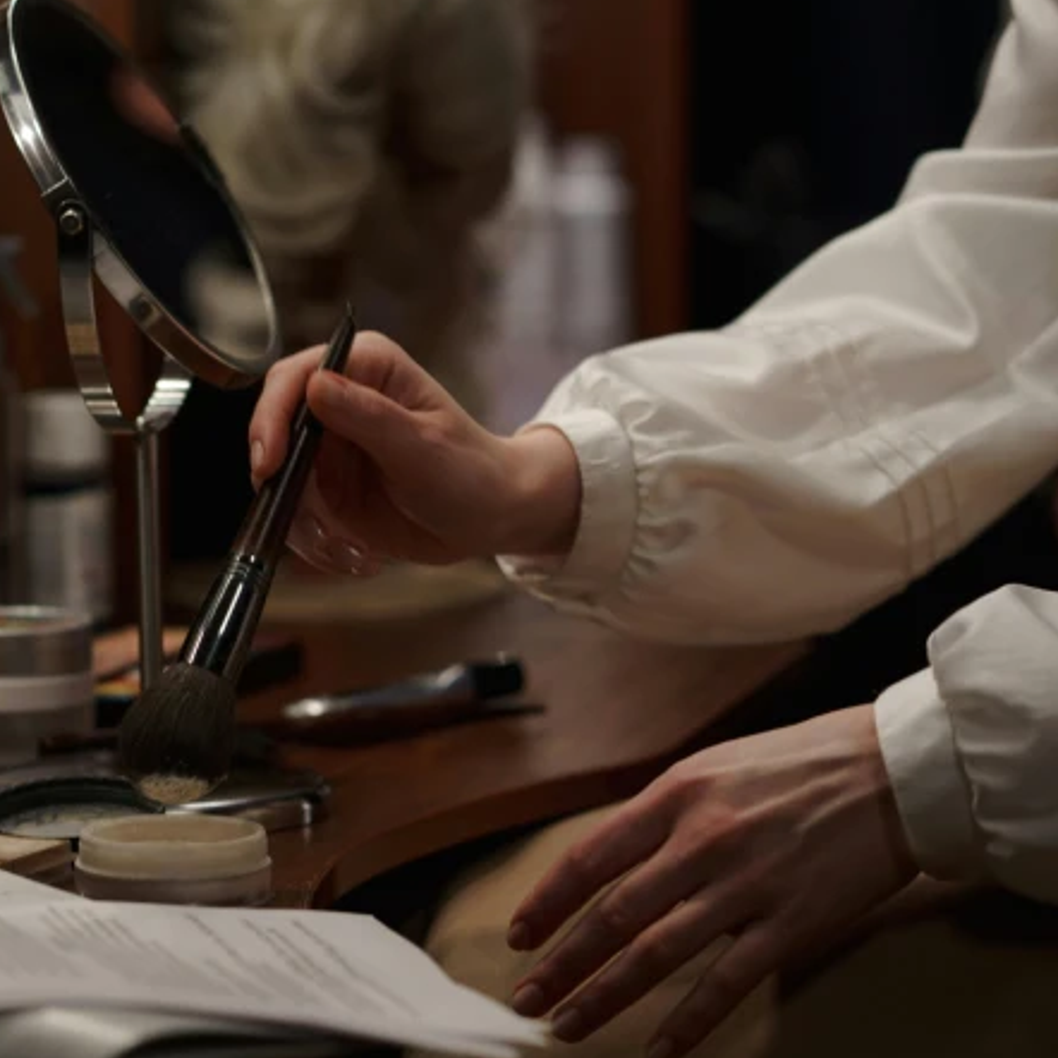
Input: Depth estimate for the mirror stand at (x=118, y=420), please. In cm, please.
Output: 152.2
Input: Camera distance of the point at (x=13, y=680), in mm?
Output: 1583
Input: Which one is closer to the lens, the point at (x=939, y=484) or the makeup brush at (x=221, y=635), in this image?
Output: makeup brush at (x=221, y=635)
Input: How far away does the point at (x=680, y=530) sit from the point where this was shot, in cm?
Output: 162.1
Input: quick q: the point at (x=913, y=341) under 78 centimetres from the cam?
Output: No.
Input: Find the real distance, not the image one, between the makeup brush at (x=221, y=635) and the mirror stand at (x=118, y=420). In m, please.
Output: 0.141
